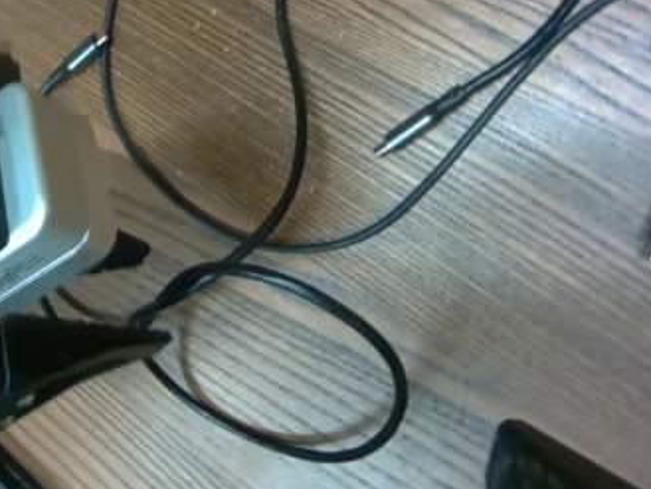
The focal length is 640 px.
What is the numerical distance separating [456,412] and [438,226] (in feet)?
0.260

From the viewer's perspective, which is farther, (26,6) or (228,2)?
(26,6)

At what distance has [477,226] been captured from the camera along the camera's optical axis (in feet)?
0.914

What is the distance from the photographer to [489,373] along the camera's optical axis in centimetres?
28.3

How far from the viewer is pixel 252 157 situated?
0.303m

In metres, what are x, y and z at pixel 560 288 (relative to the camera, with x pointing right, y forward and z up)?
(0.090, 0.272, -0.017)

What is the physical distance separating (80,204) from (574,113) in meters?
0.202

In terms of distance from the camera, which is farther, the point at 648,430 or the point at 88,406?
the point at 88,406

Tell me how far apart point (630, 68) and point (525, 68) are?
3.5 cm

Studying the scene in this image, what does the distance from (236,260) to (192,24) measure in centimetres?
11.8

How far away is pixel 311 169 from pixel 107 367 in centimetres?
12.7

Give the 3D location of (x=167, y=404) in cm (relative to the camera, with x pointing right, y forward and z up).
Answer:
(-8.3, 33.1, -8.4)

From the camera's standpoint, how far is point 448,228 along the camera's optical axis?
0.282m

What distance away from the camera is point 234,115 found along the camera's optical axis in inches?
11.97

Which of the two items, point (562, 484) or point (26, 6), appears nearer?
point (562, 484)

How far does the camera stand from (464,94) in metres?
0.273

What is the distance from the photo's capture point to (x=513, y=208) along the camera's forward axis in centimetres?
27.4

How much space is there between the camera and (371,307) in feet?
0.965

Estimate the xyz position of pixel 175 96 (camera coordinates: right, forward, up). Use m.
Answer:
(-0.075, 0.312, 0.074)

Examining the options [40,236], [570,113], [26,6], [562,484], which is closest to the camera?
[562,484]

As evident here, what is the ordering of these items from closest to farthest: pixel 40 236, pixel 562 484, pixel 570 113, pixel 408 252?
pixel 562 484, pixel 40 236, pixel 570 113, pixel 408 252

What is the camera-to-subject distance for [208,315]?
0.319 m
